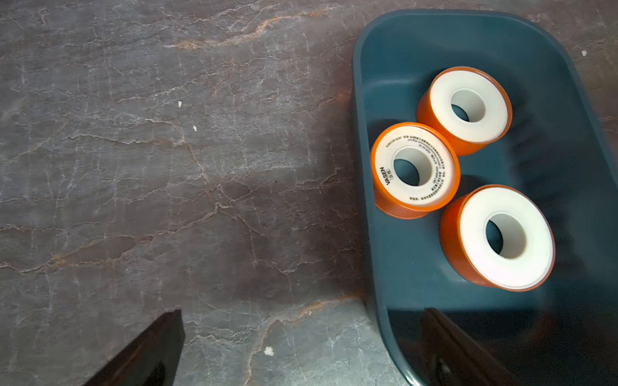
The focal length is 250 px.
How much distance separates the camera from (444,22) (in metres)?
0.197

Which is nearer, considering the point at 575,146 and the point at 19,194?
the point at 575,146

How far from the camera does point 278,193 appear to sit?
0.218 m

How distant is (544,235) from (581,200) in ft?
0.101

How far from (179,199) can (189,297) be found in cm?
7.3

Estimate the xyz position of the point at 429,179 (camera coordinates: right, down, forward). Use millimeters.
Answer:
(92, -10, 199)

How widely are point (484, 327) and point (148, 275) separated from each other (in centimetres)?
25.4

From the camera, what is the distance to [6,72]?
0.742 feet

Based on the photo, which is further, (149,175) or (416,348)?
(149,175)

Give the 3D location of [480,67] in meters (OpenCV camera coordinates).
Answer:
(0.153, -0.106, 0.229)

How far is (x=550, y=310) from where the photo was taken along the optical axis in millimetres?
197

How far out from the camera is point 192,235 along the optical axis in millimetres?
204

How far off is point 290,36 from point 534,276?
11.09 inches

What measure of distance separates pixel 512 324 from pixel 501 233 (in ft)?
0.202

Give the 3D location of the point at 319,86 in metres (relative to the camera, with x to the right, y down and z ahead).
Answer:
(0.010, -0.099, 0.247)

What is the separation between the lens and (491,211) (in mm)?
193

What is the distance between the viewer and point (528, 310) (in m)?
0.202

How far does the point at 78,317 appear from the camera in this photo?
0.184m

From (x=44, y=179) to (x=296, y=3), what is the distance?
28.7 cm

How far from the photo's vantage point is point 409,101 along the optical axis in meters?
0.243
